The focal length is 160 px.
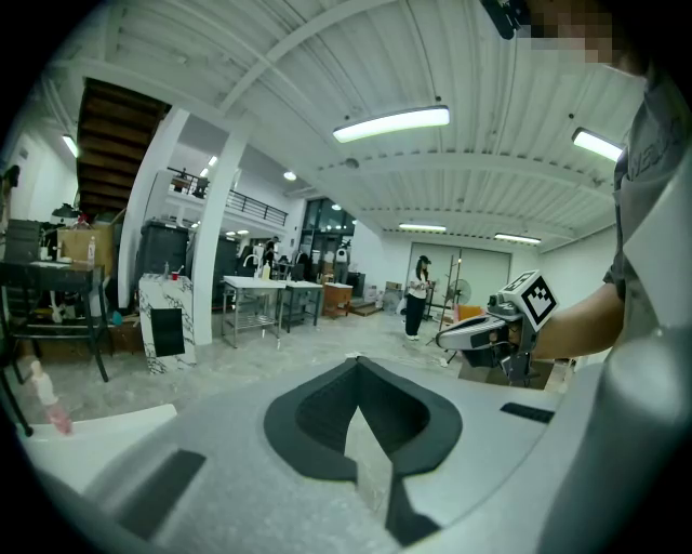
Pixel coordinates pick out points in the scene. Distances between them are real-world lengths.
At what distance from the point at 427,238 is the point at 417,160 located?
350.1 cm

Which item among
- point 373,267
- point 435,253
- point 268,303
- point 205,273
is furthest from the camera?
point 373,267

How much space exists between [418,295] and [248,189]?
8.730 metres

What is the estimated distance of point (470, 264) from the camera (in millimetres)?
4495

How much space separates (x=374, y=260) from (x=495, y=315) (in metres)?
5.650

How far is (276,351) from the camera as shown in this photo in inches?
72.14

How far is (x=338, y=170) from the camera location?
255.8 centimetres

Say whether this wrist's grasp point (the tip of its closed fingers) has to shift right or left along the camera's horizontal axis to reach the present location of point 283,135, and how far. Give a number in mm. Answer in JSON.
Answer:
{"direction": "left", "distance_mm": 978}

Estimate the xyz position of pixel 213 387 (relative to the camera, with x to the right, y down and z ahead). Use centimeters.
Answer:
(-113.3, 90.7, 95.8)

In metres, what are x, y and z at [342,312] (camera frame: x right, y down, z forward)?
(-0.224, 0.863, 4.065)

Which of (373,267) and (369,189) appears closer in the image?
(369,189)

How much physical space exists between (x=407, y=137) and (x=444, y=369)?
3134 millimetres

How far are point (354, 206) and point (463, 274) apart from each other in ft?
12.869

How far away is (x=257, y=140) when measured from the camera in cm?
165.3

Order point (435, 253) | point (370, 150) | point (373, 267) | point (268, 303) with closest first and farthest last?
point (370, 150) → point (268, 303) → point (435, 253) → point (373, 267)

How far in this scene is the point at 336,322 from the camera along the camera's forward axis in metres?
3.369

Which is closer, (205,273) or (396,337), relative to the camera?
(205,273)

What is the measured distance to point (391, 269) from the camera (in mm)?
5488

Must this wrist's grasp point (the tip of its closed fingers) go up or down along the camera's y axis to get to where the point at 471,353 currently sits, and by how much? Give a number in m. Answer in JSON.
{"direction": "down", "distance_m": 0.074}

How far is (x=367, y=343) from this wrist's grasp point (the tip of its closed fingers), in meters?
2.672

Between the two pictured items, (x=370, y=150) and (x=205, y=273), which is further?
(x=370, y=150)

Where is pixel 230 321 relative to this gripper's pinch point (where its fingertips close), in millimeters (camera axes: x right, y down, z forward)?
(-1558, 514, 1689)

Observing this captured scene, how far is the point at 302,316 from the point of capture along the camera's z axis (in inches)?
112.89

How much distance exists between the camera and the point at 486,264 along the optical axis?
13.960 ft

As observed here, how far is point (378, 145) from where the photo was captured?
1.902 meters

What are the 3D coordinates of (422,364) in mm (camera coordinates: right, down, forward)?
(1002, 1217, 2053)

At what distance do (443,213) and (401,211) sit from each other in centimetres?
103.2
